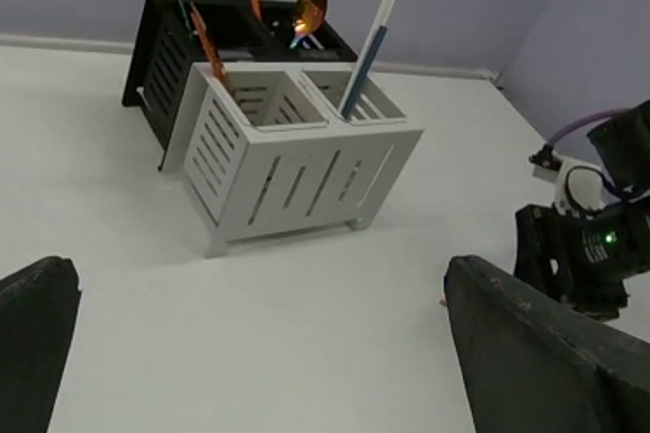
Q1. tcp to the white holder at (269, 156) along the approach axis, how far
Measure in centimeters.
A1. 27.5

